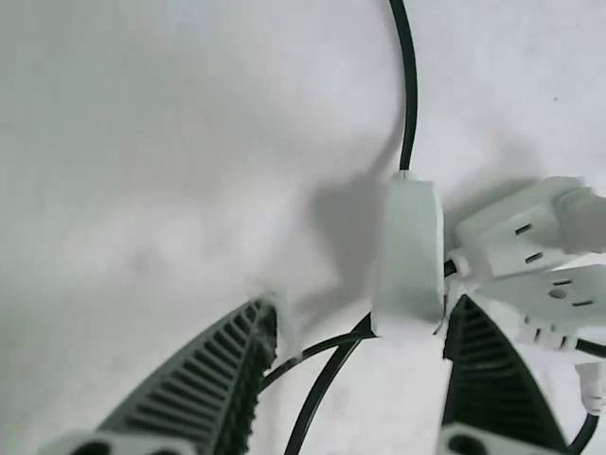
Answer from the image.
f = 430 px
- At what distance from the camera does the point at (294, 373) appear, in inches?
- 6.4 inches
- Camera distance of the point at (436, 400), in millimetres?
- 170 millimetres
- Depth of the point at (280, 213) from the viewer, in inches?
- 6.0 inches
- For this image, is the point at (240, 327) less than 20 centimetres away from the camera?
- yes
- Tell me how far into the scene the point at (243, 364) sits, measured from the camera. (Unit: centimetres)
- 10.1 centimetres
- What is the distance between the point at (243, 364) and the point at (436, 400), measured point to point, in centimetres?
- 10.4 centimetres
